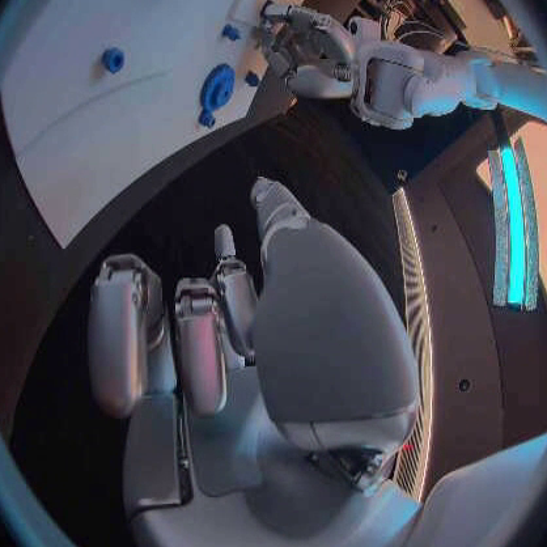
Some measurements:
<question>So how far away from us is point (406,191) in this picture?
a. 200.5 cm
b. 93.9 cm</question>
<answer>a. 200.5 cm</answer>
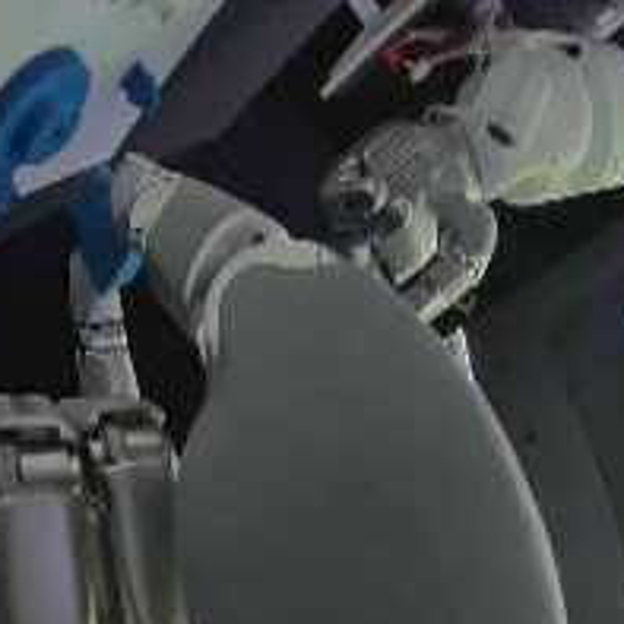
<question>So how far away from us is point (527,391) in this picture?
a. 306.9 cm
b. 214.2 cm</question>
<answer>b. 214.2 cm</answer>
